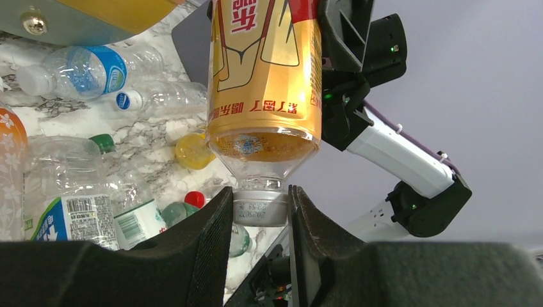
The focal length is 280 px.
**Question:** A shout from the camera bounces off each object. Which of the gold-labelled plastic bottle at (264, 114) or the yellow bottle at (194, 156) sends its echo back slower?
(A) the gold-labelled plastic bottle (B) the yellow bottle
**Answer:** B

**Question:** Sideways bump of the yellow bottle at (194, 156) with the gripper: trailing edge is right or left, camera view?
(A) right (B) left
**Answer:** A

